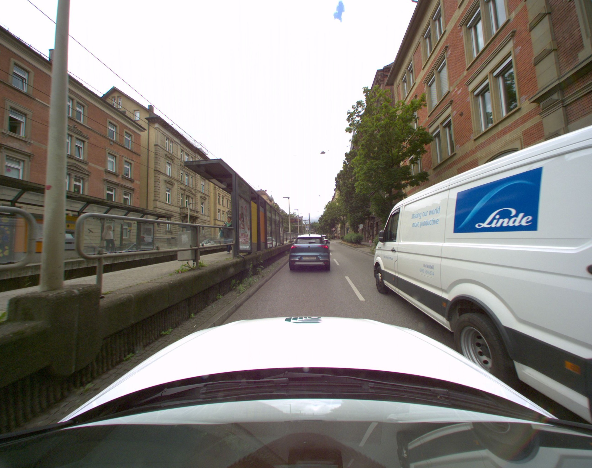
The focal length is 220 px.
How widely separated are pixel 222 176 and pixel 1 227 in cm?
865

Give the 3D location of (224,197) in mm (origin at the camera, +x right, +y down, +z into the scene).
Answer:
(-17483, -8020, 51291)

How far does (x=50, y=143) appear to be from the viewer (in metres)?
2.06

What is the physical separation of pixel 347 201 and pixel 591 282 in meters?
25.2

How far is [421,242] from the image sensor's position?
137 inches

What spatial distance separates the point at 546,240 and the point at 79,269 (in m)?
14.6

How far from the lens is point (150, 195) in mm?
29250

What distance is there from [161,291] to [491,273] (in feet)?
12.6

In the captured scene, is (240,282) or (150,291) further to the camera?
(240,282)

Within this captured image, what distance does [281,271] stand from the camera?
30.0ft

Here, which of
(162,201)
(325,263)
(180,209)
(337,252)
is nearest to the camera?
(325,263)

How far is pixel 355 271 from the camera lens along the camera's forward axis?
30.3 feet

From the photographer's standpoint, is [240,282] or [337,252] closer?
[240,282]

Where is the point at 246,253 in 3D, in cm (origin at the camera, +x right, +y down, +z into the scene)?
(-190, 75, 789)

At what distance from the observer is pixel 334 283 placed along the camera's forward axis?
270 inches

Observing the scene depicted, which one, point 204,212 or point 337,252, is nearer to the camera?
point 337,252

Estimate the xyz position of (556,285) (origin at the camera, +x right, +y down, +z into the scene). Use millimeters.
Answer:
(1777, 361, 1535)

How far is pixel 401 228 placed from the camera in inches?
174

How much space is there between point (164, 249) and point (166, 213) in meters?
32.3

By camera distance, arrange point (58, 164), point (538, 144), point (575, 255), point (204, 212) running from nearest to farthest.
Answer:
point (575, 255)
point (538, 144)
point (58, 164)
point (204, 212)

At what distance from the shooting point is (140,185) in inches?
1160

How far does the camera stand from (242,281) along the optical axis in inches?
253

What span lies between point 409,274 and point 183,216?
120 feet
